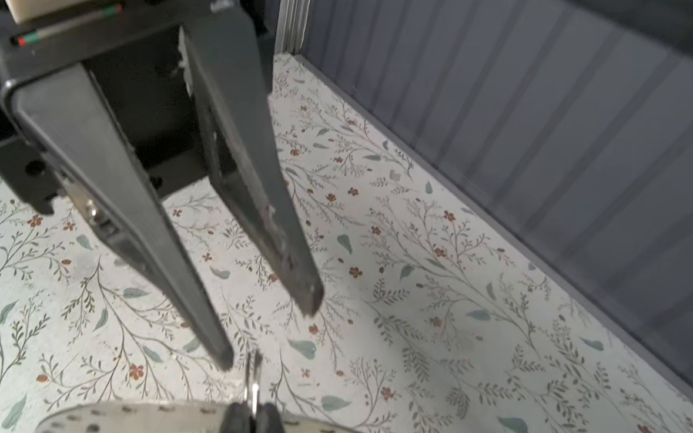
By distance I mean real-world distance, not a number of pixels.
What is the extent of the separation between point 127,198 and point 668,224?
614 millimetres

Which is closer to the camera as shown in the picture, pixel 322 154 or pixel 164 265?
pixel 164 265

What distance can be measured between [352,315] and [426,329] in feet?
0.292

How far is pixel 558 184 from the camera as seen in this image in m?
0.618

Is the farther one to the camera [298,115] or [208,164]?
[298,115]

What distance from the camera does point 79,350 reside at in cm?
37.0

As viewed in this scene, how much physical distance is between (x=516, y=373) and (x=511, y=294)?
10.6 cm

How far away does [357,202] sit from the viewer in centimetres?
62.2

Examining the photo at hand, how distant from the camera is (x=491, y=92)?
63.8 cm

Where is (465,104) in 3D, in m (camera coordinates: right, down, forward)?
(0.176, -0.167, 0.675)

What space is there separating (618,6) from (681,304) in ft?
1.079

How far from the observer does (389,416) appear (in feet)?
1.422

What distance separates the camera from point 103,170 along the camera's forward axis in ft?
0.283

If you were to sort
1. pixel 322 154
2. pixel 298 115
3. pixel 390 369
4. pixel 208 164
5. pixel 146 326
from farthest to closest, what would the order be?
1. pixel 298 115
2. pixel 322 154
3. pixel 390 369
4. pixel 146 326
5. pixel 208 164

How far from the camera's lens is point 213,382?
396 mm

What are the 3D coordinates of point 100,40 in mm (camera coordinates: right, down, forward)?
(-68, -46, 96)

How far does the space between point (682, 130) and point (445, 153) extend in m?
0.287

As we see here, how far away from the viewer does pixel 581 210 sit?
0.610 meters

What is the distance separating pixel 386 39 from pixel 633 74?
360 mm

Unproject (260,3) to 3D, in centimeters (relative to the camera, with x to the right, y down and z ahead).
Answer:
(-3.0, -6.9, 13.1)

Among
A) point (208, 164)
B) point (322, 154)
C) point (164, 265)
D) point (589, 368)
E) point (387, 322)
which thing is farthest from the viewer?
point (322, 154)

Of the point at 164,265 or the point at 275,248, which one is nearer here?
the point at 164,265

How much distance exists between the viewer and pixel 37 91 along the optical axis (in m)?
0.084
